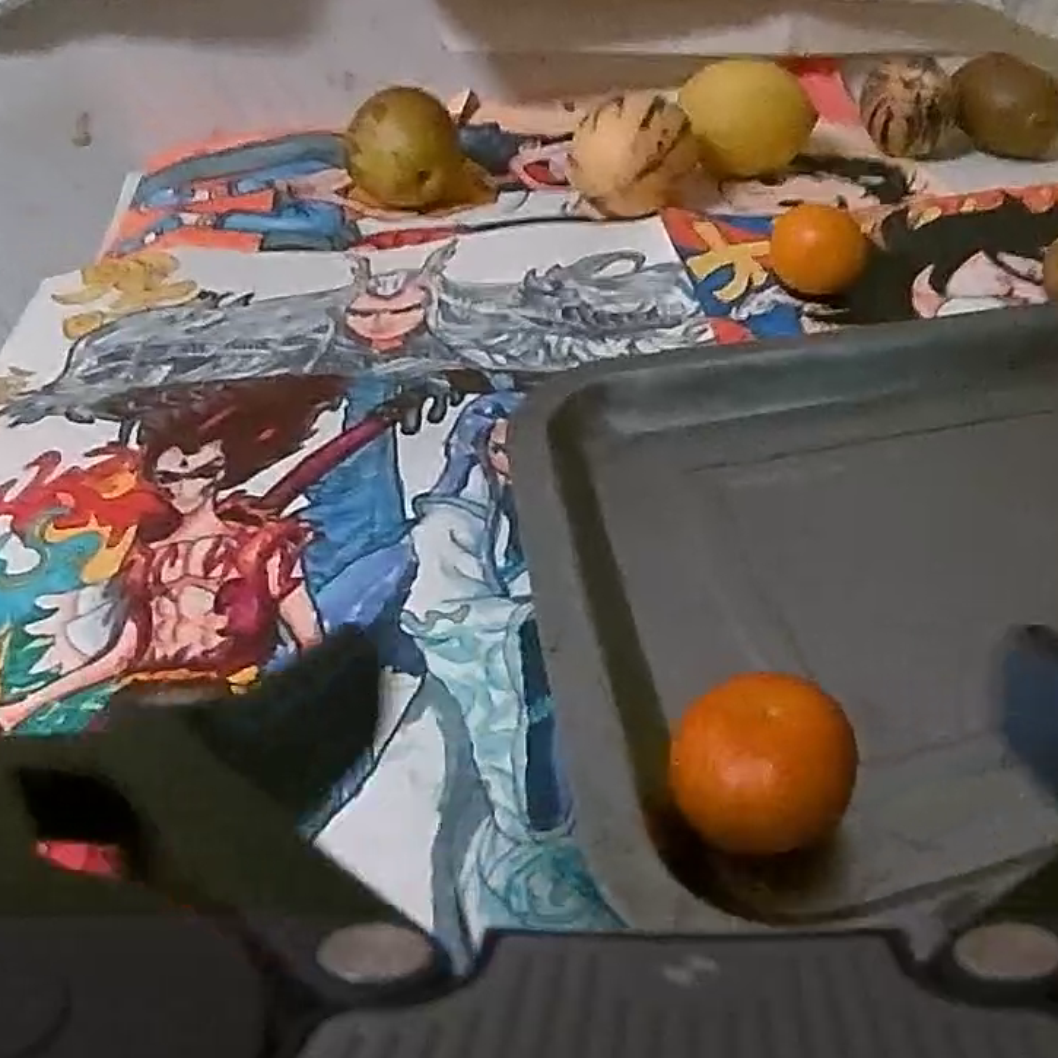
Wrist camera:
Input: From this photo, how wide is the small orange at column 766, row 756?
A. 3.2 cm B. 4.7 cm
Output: A.
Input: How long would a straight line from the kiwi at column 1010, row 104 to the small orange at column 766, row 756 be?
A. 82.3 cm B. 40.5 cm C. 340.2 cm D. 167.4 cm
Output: B.
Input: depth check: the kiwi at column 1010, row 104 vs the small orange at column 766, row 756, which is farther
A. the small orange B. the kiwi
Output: B.
